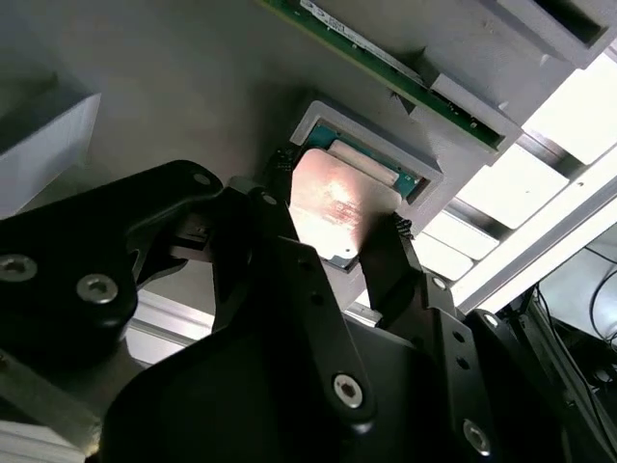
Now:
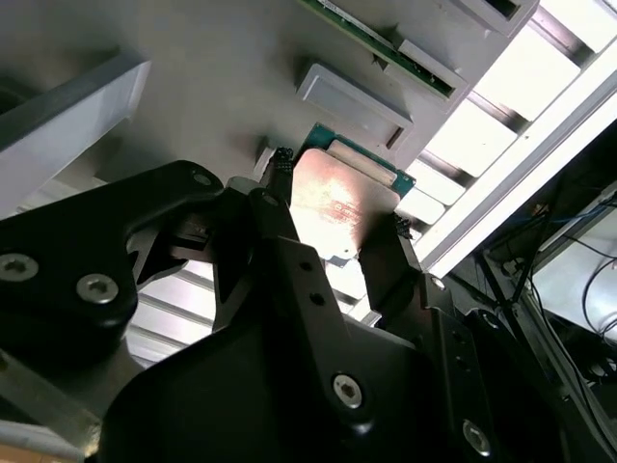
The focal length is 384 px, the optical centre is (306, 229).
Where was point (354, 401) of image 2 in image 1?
on the gripper
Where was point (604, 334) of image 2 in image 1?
[612, 341]
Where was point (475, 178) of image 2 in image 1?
[513, 230]
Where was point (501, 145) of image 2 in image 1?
[548, 192]
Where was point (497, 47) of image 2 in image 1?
[556, 77]
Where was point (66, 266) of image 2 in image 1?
on the gripper
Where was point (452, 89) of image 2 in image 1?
[500, 137]
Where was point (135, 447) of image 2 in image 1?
on the gripper
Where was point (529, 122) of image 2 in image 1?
[585, 166]
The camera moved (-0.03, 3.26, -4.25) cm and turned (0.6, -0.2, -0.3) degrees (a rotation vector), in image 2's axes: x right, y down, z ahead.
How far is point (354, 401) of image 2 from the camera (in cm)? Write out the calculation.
In image 1: it moves with the camera, so can't triangulate
Estimated depth ≈ 6.2 cm
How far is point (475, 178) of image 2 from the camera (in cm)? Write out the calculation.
In image 1: (513, 230)
Lens distortion: small
Without the rotation = (513, 230) rotated by (-0.6, 0.2, 0.3) degrees = (515, 235)
Disparity in y = 235 − 178 = 57 px
Pixels from centre = 235 − 229 = 6 px
Depth = (focal length × move down − pixels from centre × move ahead) / disparity = (384 × 3.26 − 6 × (-4.25)) / 57 = (1251.84 − (-25.5)) / 57 = 1277.34 / 57 = 22.4 cm
